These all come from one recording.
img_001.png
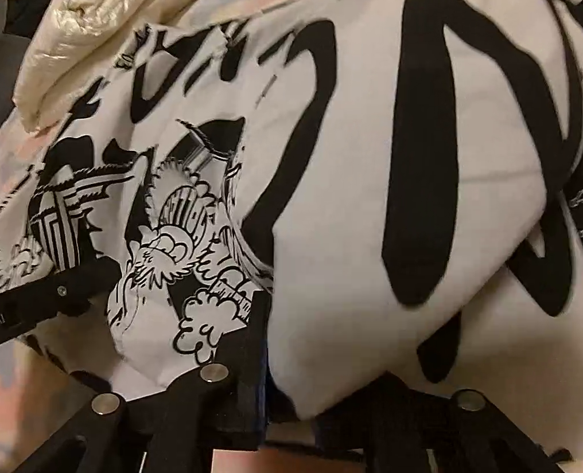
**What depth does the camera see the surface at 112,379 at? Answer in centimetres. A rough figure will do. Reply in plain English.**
Roughly 20 cm from the viewpoint.

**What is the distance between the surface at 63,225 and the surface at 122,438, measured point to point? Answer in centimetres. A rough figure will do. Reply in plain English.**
Best guess: 20 cm.

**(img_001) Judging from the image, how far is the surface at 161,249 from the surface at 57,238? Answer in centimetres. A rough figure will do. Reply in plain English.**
Approximately 9 cm.

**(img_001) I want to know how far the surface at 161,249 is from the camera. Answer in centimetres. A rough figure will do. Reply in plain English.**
Roughly 19 cm from the viewpoint.

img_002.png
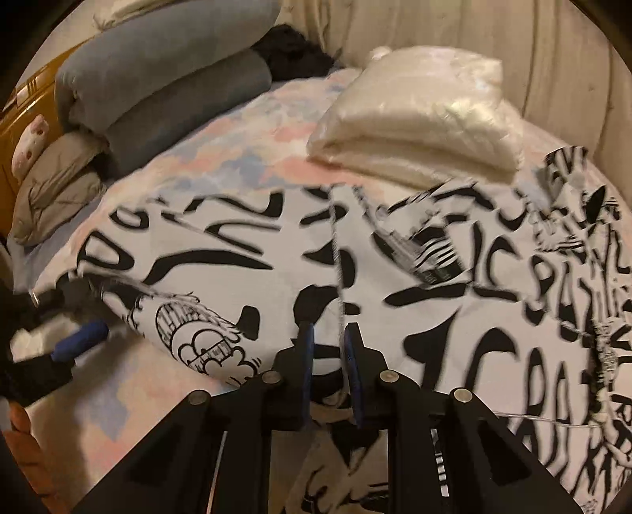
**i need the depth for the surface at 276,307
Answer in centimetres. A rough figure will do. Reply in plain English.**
It's about 16 cm away.

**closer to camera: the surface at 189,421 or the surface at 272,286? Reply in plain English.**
Closer: the surface at 189,421

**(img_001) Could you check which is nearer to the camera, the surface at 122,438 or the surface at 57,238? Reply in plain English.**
Going with the surface at 122,438.

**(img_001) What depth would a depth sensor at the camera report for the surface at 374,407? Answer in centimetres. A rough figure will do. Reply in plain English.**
Estimated at 7 cm.

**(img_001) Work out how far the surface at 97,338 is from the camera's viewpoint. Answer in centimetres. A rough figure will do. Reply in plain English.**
Looks like 22 cm.

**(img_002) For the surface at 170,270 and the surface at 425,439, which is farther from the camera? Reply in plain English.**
It's the surface at 170,270.

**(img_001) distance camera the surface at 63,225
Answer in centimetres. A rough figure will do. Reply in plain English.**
The surface at 63,225 sits about 21 cm away.

